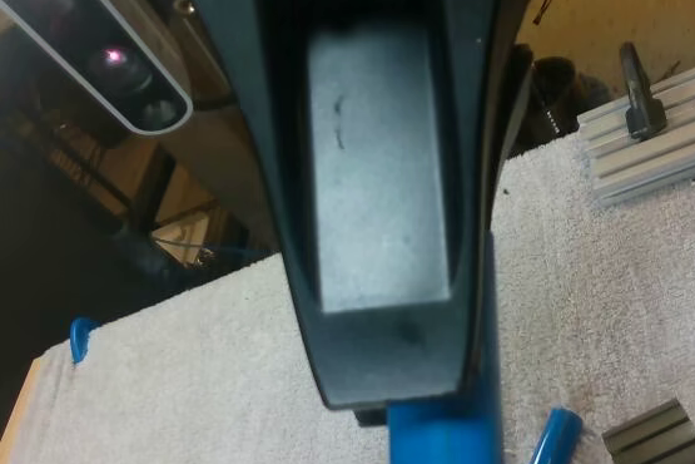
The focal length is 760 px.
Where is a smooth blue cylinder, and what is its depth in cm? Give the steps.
Pixel: (555, 449)
Edge pixels: (540, 439), (572, 453)
Size in the image = sqrt((572 - 540)^2 + (453 - 439)^2) = 35 px
True size ≈ 1.8 cm
Distance = focal length * true size / size in the image = 760 * 1.8 / 35 = 39.1 cm
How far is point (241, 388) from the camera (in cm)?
58.5
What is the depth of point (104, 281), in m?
1.076
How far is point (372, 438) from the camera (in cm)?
48.9
